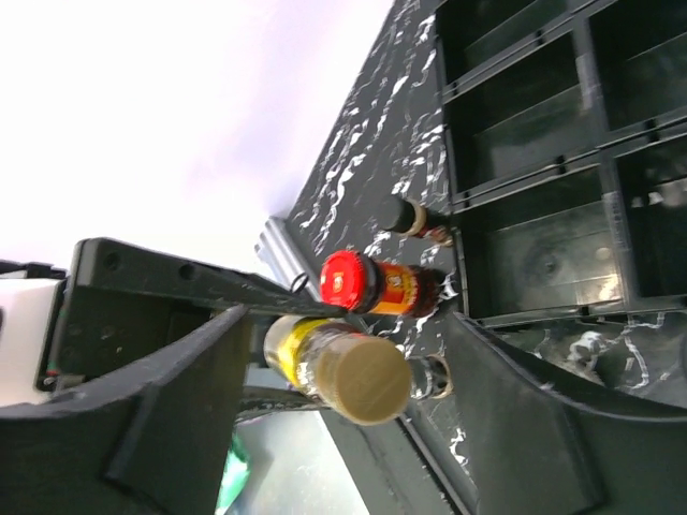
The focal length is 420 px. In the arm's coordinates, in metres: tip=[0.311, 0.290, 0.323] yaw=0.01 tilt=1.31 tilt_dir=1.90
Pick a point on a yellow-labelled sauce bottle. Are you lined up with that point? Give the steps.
Yellow-labelled sauce bottle: pixel (354, 370)
Going straight down, the gripper lands at: (634, 352)
Offset right in the picture ≈ 0.007 m (measured parallel to the ground, though from here the point appears left of the landing spot)
Offset up in the picture ≈ -0.018 m
Picture right, in the arm's axes = (cos(yaw), sin(yaw)) = (cos(0.01), sin(0.01)) = (1.000, 0.010)
Picture up, in the arm's axes = (-sin(yaw), cos(yaw)) = (-0.010, 1.000)
Move = offset right * picture right + offset up * picture up = 0.007 * (1.000, 0.010) + (-0.018) * (-0.010, 1.000) = (0.007, -0.018) m
Goal = tip + move = (0.311, 0.290) + (0.007, -0.018) = (0.318, 0.272) m
Distance to move = sqrt(0.007^2 + (-0.018)^2) = 0.019 m
Lined up (within 0.02 m)? 0.019 < 0.02, so yes
